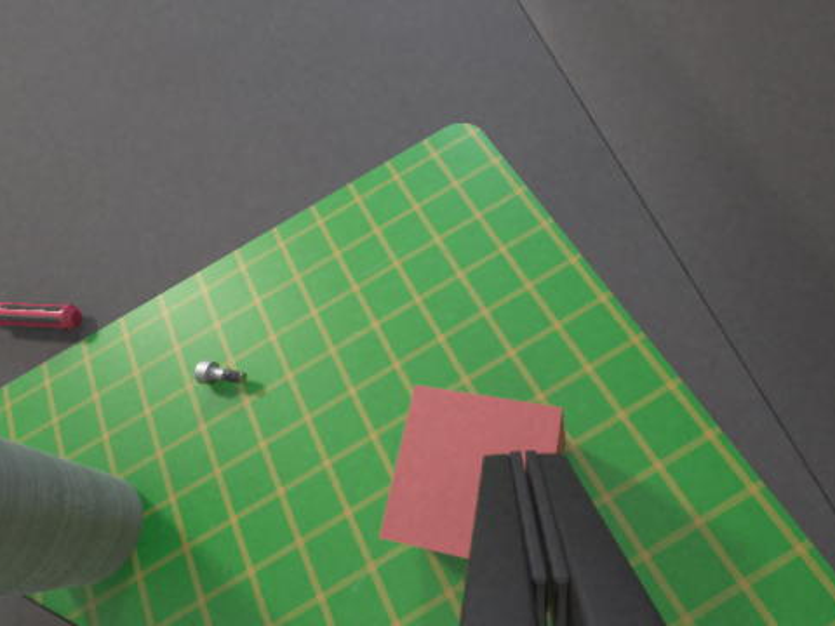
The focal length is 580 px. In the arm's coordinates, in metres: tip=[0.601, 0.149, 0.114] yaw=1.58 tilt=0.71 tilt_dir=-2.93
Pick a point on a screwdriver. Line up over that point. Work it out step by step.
Screwdriver: at (11, 315)
Spot straight below the gripper: (554, 525)
Gap right in the picture ~ -0.275 m
Gap up in the picture ~ 0.114 m
Picture right, in the arm's axes = (cos(yaw), sin(yaw)) = (cos(1.58), sin(1.58)) = (-0.009, 1.000)
Picture up, in the arm's axes = (-sin(yaw), cos(yaw)) = (-1.000, -0.009)
Move = gap right * picture right + gap up * picture up = -0.275 * (-0.009, 1.000) + 0.114 * (-1.000, -0.009) = (-0.112, -0.276) m
Target = tip + move = (0.601, 0.149) + (-0.112, -0.276) = (0.489, -0.127) m
Distance to move = sqrt((-0.112)**2 + (-0.276)**2) = 0.298 m
Lined up to begin with (within 0.02 m)? 0.298 >= 0.02, so no
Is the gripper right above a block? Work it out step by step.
Block: at (453, 461)
Spot straight below the gripper: (554, 525)
Gap right in the picture ~ -0.029 m
Gap up in the picture ~ 0.017 m
Picture right, in the arm's axes = (cos(yaw), sin(yaw)) = (cos(1.58), sin(1.58)) = (-0.009, 1.000)
Picture up, in the arm's axes = (-sin(yaw), cos(yaw)) = (-1.000, -0.009)
Move = gap right * picture right + gap up * picture up = -0.029 * (-0.009, 1.000) + 0.017 * (-1.000, -0.009) = (-0.017, -0.029) m
Target = tip + move = (0.601, 0.149) + (-0.017, -0.029) = (0.584, 0.120) m
Distance to move = sqrt((-0.017)**2 + (-0.029)**2) = 0.034 m
Lined up (within 0.02 m)? 0.034 >= 0.02, so no
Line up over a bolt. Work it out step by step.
Bolt: at (214, 374)
Spot straight below the gripper: (554, 525)
Gap right in the picture ~ -0.150 m
Gap up in the picture ~ 0.071 m
Picture right, in the arm's axes = (cos(yaw), sin(yaw)) = (cos(1.58), sin(1.58)) = (-0.009, 1.000)
Picture up, in the arm's axes = (-sin(yaw), cos(yaw)) = (-1.000, -0.009)
Move = gap right * picture right + gap up * picture up = -0.150 * (-0.009, 1.000) + 0.071 * (-1.000, -0.009) = (-0.070, -0.151) m
Target = tip + move = (0.601, 0.149) + (-0.070, -0.151) = (0.531, -0.002) m
Distance to move = sqrt((-0.070)**2 + (-0.151)**2) = 0.166 m
Lined up to begin with (within 0.02 m)? 0.166 >= 0.02, so no
